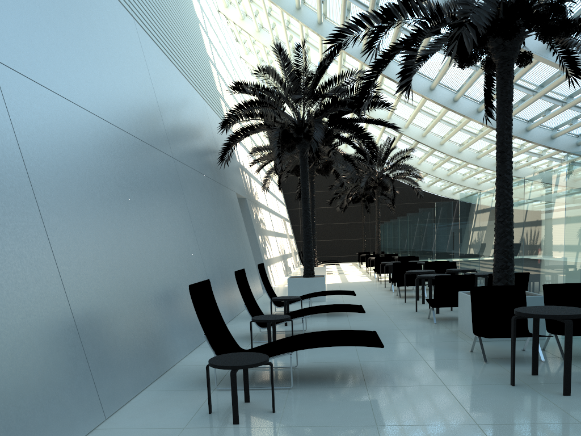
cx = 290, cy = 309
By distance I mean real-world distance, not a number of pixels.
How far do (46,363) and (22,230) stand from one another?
1103mm

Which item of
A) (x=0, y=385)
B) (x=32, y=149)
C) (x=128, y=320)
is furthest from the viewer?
(x=128, y=320)

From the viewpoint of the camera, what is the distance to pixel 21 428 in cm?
343

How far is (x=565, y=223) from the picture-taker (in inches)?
275

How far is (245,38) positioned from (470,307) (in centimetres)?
2529

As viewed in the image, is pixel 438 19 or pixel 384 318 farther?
pixel 384 318

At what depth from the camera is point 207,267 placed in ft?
31.6

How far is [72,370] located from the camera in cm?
423

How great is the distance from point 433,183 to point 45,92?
32570 millimetres

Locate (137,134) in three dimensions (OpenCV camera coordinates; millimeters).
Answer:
(-2309, -2654, 7471)

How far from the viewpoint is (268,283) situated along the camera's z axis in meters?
11.1

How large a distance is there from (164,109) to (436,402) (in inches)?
301

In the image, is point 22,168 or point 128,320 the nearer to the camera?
point 22,168

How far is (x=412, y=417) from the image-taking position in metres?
4.30

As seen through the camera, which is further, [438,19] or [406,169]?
[406,169]

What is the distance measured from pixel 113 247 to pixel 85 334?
1413 mm

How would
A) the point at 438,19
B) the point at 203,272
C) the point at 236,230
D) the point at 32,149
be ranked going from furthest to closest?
the point at 236,230 → the point at 203,272 → the point at 438,19 → the point at 32,149

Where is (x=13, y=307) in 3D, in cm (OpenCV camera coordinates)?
(-206, -2, 368)

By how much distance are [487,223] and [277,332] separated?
253 inches

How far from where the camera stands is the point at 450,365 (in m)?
6.01

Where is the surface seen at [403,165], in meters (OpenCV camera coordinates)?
(5.89, -7.52, 25.72)

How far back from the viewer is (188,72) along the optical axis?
12699 millimetres

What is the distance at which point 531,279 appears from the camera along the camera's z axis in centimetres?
943
